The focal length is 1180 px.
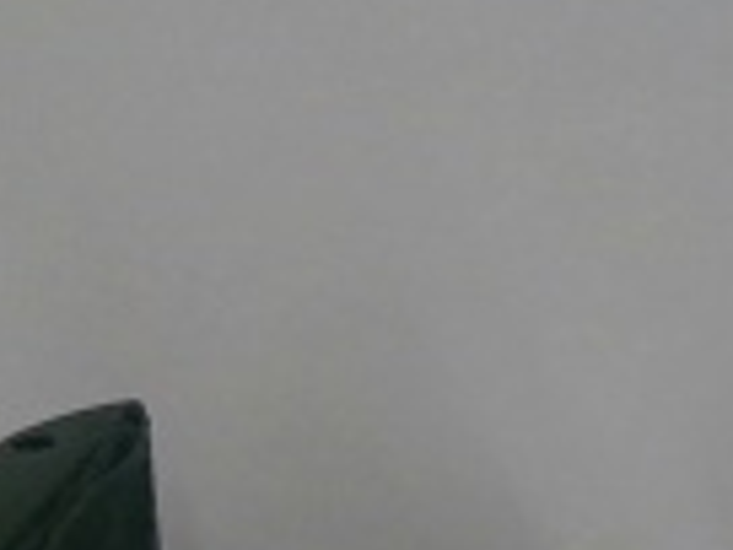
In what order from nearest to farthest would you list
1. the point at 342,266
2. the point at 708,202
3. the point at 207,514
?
1. the point at 207,514
2. the point at 342,266
3. the point at 708,202

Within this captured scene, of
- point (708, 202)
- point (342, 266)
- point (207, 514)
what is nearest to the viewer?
point (207, 514)

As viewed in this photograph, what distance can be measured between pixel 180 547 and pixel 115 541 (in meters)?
0.04

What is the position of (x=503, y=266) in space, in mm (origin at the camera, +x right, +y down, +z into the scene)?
(18, -1, 151)

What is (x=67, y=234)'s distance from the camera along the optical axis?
13.7 centimetres

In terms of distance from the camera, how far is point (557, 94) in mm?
175

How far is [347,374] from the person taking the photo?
0.14 meters

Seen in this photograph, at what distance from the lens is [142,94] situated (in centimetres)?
15.3

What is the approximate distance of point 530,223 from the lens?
15.7cm

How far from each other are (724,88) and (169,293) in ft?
0.33

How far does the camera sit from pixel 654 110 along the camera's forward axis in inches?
7.02

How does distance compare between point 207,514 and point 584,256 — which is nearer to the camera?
point 207,514

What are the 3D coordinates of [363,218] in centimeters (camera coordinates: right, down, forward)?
(0.0, -0.7, 15.0)

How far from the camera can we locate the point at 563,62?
180 millimetres

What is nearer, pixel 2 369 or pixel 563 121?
pixel 2 369

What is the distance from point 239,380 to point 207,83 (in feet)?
0.15

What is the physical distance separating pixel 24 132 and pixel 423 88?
0.177 feet

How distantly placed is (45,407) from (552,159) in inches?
3.09

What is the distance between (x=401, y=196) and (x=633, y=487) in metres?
0.05

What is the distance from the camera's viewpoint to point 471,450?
0.13 m

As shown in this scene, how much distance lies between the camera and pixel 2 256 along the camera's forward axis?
133 mm

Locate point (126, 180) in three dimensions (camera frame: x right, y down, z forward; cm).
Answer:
(-2.8, -1.1, 14.4)
